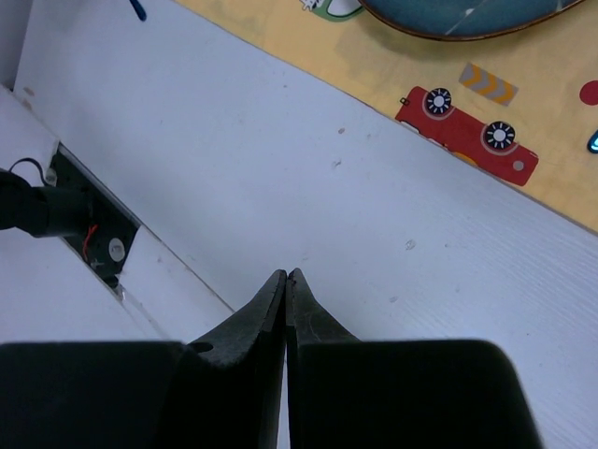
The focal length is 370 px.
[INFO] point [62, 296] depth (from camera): 54.7 cm
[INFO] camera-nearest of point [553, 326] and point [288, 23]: Point [553, 326]
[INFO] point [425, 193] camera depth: 27.8 cm
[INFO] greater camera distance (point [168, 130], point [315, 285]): Point [168, 130]
